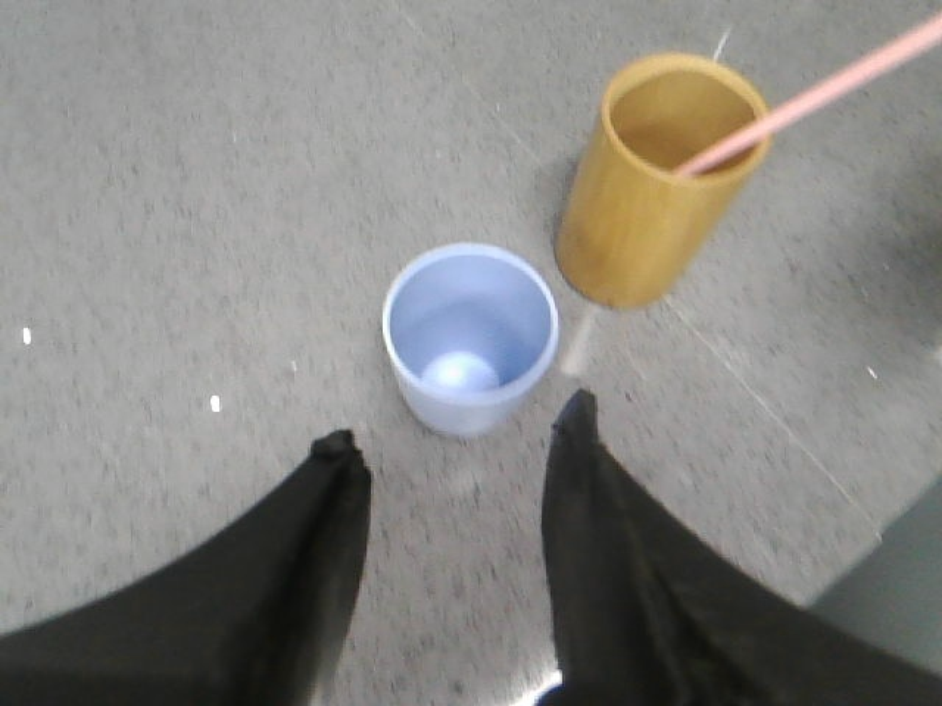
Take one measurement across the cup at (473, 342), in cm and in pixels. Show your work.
Physical span ≈ 7.9 cm
Edges: (402, 271), (526, 394)
Span in the image = √((526 - 402)² + (394 - 271)²) = 175 px
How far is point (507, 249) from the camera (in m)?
0.457
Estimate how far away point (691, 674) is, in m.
0.070
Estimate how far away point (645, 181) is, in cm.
33.4
